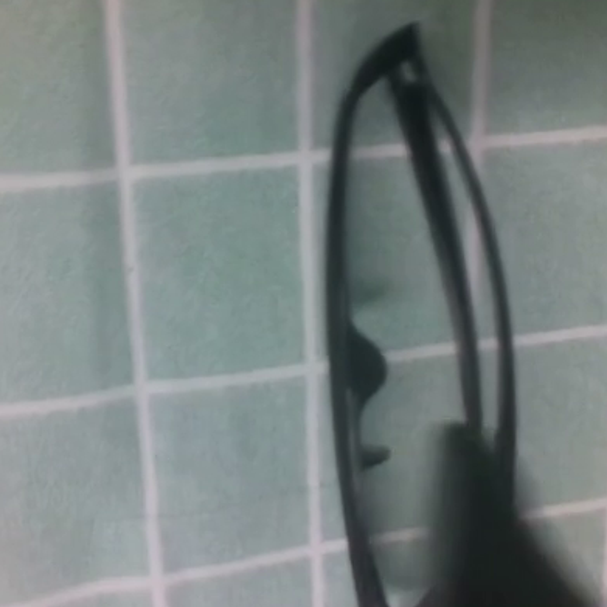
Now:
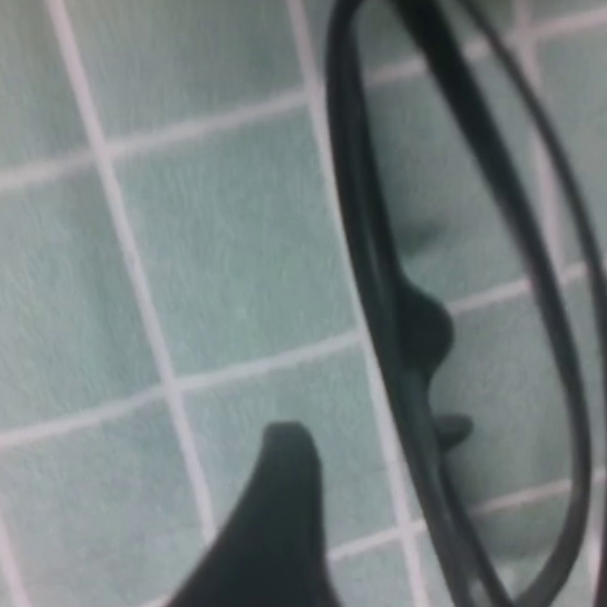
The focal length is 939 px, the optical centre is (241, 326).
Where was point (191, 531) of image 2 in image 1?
[136, 522]
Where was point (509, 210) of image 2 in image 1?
[444, 283]
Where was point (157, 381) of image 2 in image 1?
[131, 381]
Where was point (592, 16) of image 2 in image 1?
[528, 140]
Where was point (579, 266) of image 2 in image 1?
[492, 340]
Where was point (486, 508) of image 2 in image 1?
[385, 538]
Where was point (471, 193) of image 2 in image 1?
[416, 264]
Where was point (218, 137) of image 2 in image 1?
[223, 180]
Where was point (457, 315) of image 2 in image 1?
[389, 364]
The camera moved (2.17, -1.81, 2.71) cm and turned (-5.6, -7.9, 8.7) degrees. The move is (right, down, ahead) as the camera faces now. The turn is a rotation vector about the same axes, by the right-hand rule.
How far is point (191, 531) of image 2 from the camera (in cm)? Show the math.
Match in image 1: (136, 522)
Lens distortion: small
Without the rotation = (136, 522) rotated by (5.6, 7.9, -8.7) degrees = (289, 431)
Shift in y = 431 - 531 = -100 px
Pixels from centre = 431 - 326 = 105 px
Depth = (focal length · move down - pixels from centre · move ahead) / shift = (939 · (-1.81) - 105 · 2.71) / (-100) = (-1699.59 - 284.55) / (-100) = -1984.14 / (-100) = 19.8 cm
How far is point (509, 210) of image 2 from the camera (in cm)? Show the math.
Match in image 1: (444, 283)
Lens distortion: small
Without the rotation = (444, 283) rotated by (5.6, 7.9, -8.7) degrees = (571, 145)
Shift in y = 145 - 210 = -65 px
Pixels from centre = 145 - 326 = -181 px
Depth = (focal length · move down - pixels from centre · move ahead) / shift = (939 · (-1.81) - (-181) · 2.71) / (-65) = (-1699.59 - (-490.51)) / (-65) = -1209.08 / (-65) = 18.6 cm
